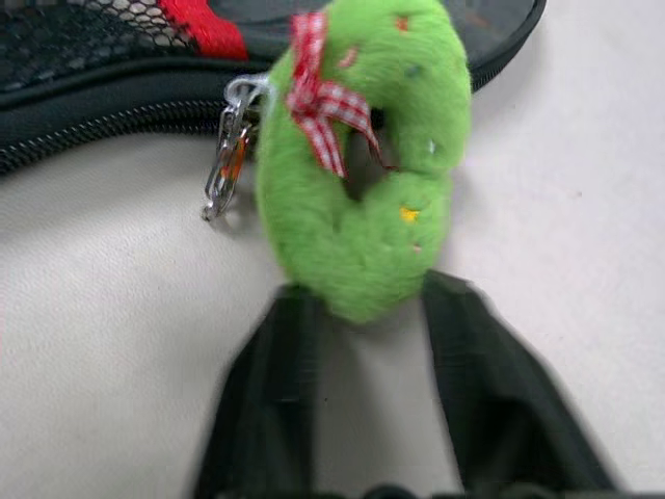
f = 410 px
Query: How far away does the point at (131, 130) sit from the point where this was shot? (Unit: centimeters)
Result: 10.7 centimeters from the camera.
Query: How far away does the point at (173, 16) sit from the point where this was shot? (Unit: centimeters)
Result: 9.7 centimeters from the camera.
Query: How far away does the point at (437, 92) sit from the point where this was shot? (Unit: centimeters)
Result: 9.3 centimeters from the camera.
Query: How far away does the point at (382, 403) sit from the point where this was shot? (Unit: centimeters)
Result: 9.9 centimeters from the camera.
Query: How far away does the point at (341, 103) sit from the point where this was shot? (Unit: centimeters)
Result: 8.6 centimeters from the camera.
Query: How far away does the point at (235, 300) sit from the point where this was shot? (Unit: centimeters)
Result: 10.8 centimeters from the camera.
